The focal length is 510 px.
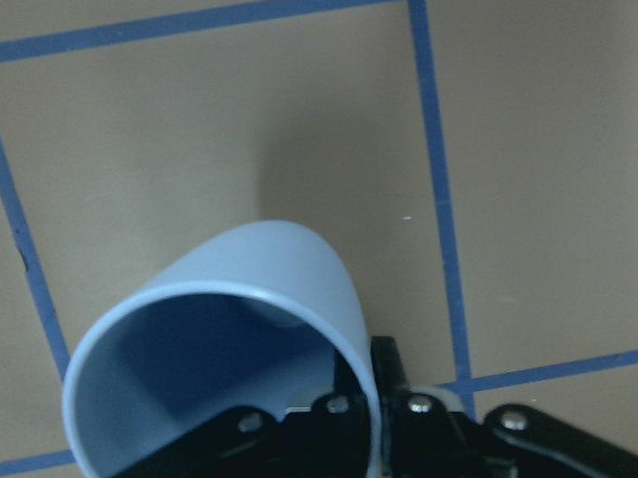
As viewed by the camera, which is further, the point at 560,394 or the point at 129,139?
the point at 560,394

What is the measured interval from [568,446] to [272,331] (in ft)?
0.583

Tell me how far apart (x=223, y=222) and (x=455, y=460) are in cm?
22.3

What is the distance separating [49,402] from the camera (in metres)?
0.314

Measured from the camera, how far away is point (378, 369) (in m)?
0.136

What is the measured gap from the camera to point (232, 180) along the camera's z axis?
28.7 centimetres

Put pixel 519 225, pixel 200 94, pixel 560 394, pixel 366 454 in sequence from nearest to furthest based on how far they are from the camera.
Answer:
1. pixel 366 454
2. pixel 200 94
3. pixel 519 225
4. pixel 560 394

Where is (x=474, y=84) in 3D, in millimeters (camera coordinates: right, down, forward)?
(86, -85, 280)

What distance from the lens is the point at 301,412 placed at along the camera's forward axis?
11.2cm

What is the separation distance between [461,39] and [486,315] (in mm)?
161

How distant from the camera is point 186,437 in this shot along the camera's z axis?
10.3 cm

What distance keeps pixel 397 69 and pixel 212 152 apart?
0.111 m

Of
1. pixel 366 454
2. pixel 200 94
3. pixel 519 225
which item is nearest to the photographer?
pixel 366 454

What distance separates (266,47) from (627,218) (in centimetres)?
23.3

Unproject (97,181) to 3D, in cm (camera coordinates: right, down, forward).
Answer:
(-12.3, -3.2, 28.5)

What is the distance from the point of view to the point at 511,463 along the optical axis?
100 mm

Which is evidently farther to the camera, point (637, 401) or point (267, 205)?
point (637, 401)

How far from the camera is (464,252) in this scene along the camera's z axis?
0.990ft

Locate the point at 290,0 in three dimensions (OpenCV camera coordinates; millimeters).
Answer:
(-15, -125, 267)

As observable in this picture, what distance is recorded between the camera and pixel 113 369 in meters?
0.153

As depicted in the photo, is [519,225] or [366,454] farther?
[519,225]

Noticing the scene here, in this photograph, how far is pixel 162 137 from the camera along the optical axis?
11.04 inches

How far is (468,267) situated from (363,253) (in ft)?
0.212
